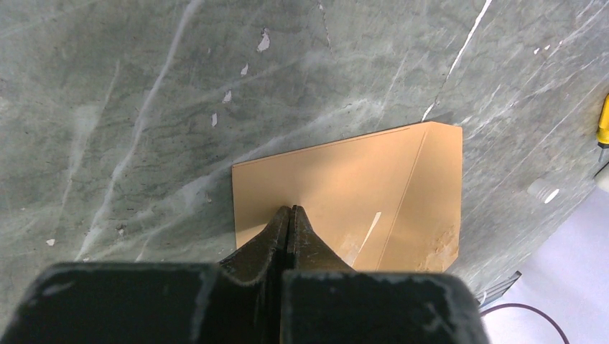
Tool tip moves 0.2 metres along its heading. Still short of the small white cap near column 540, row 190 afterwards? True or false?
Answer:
false
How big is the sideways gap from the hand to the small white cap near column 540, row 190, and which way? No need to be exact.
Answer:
0.26 metres right
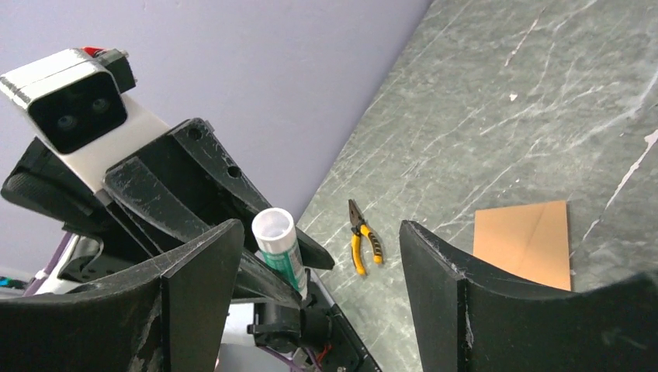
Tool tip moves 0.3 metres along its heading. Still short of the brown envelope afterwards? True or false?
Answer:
false
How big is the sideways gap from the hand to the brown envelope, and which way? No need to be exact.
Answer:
0.23 metres right
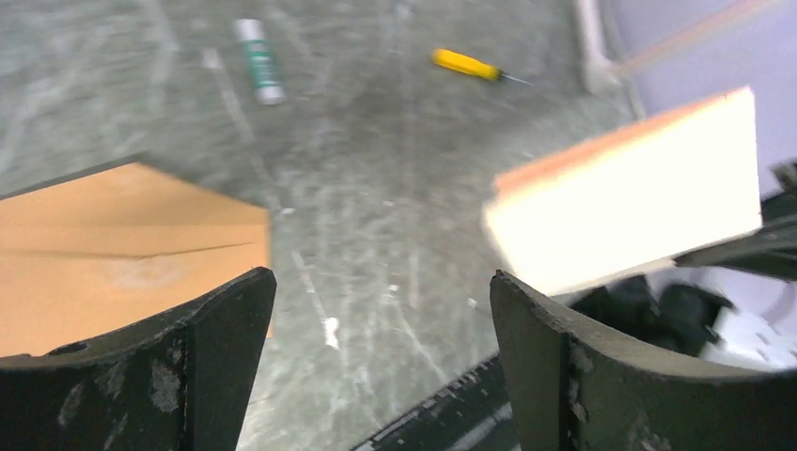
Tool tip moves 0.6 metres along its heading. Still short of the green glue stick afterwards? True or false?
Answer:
false
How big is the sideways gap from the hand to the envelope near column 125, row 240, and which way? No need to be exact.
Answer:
0.23 metres left
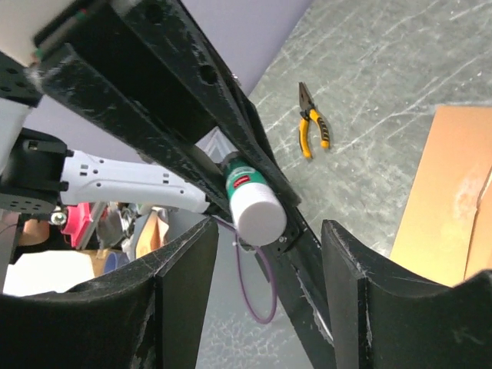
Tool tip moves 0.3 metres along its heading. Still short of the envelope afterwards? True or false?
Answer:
false
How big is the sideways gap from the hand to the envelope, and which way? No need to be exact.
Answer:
0.24 metres right
